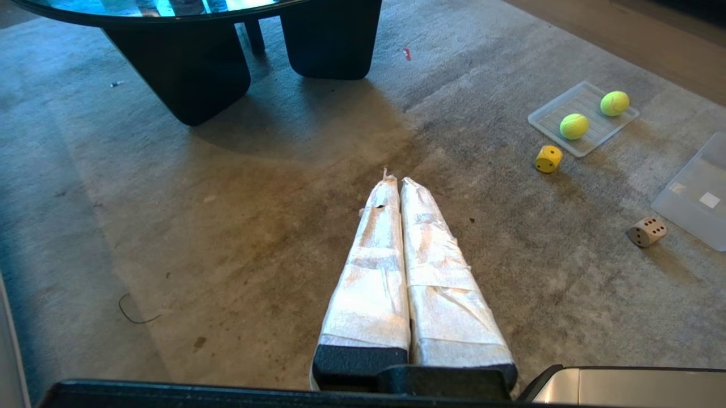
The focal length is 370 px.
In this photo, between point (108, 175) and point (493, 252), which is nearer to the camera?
point (493, 252)

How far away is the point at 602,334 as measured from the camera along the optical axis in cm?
69.9

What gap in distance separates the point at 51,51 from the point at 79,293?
39.65 inches

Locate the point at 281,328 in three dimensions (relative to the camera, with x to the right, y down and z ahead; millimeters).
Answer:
(-159, 235, 717)

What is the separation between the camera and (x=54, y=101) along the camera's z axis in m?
1.122

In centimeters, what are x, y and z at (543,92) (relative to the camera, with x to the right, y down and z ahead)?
(53.8, -34.6, 108.4)

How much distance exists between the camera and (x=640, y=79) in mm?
1114

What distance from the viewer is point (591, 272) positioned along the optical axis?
768 mm

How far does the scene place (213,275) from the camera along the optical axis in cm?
78.3

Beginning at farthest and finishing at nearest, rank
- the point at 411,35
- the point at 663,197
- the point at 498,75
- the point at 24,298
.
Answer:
the point at 411,35, the point at 498,75, the point at 663,197, the point at 24,298

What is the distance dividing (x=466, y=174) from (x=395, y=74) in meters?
0.432

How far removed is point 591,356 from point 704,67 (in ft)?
3.545

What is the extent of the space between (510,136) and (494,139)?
0.047 m

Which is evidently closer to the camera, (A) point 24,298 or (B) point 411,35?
(A) point 24,298

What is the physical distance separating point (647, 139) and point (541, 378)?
2.823 ft

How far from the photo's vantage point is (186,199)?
35.31 inches

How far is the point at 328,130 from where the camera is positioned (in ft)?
3.326

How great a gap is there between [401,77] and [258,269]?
725 millimetres

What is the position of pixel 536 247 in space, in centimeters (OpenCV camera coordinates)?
(38.1, 8.6, 80.2)

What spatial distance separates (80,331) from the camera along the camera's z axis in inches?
28.58

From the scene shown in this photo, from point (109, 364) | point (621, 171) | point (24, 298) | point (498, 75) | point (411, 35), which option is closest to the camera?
point (109, 364)

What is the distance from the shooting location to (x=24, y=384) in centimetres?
54.7

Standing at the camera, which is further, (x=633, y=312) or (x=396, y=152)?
(x=396, y=152)
